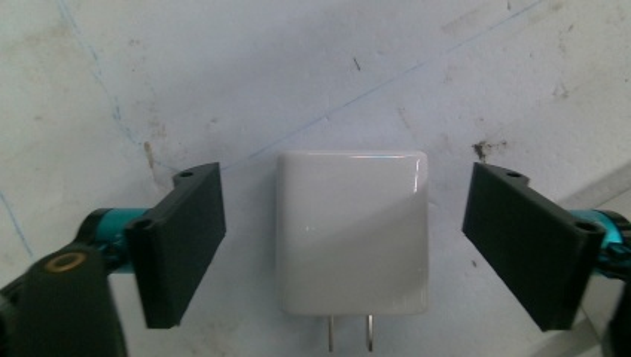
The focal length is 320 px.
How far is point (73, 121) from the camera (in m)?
0.123
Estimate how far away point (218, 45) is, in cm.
12.5
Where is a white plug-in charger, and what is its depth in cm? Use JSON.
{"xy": [351, 238], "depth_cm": 10.0}
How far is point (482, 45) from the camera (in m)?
0.126
